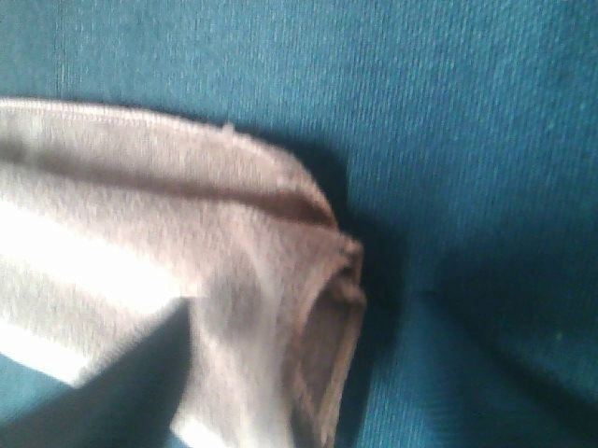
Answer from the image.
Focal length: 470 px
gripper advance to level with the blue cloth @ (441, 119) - 2.2 cm
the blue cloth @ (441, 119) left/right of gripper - right
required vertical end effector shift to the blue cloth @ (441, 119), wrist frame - up: 5.0 cm
